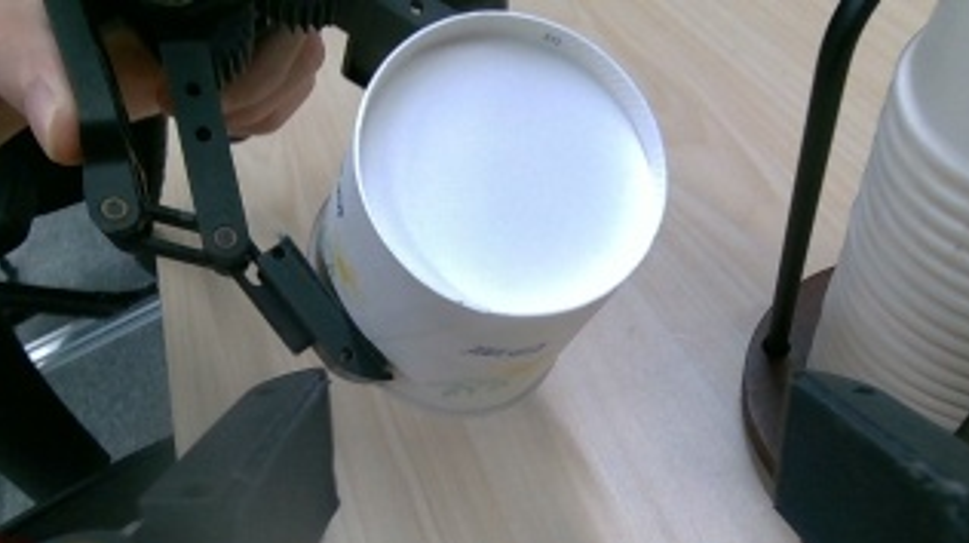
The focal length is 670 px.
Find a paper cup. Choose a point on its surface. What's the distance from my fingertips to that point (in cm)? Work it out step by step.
Where the fingertips would meet: pixel (551, 406), depth: about 11.2 cm
Paper cup: pixel (492, 210), depth: about 10.9 cm
Ahead = object depth - fingertip depth = 10.9 - 11.2 = -0.3 cm
Right of the fingertips: about -1.0 cm
Down from the fingertips: about -3.2 cm
Straight-line distance = sqrt(ahead^2 + right^2 + down^2) = sqrt((-0.3)^2 + (-1.0)^2 + (-3.2)^2) = 3.4 cm
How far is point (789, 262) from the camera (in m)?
0.18
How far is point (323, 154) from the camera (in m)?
0.35
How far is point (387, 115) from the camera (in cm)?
10.7
